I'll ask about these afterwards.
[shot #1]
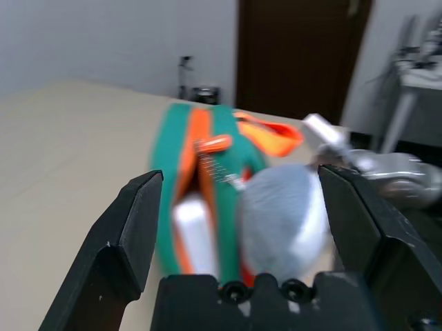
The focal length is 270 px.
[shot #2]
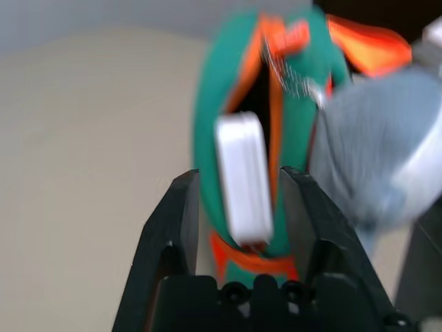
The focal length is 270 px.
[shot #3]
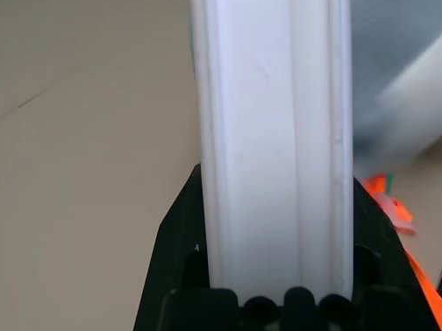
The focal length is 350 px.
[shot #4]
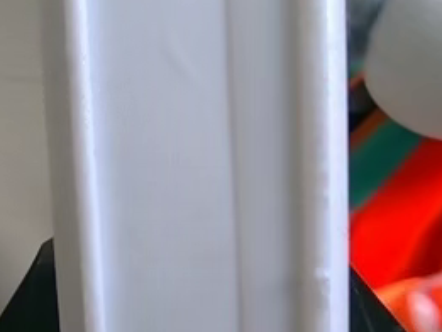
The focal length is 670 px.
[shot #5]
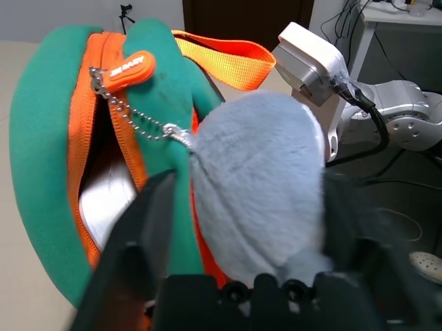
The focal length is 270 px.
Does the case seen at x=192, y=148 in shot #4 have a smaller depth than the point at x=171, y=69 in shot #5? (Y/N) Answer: Y.
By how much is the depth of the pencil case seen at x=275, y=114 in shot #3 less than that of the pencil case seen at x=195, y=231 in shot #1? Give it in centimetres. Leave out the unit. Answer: 15.9
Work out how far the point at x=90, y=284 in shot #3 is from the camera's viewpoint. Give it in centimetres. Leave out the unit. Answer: 30.0
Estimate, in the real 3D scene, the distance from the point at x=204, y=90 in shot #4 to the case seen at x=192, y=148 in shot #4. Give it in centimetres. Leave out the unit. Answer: 0.5
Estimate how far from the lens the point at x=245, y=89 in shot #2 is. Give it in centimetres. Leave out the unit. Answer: 17.4
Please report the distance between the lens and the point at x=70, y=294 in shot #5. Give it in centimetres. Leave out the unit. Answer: 11.9
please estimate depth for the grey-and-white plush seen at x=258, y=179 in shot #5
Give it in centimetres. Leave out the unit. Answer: 9.8
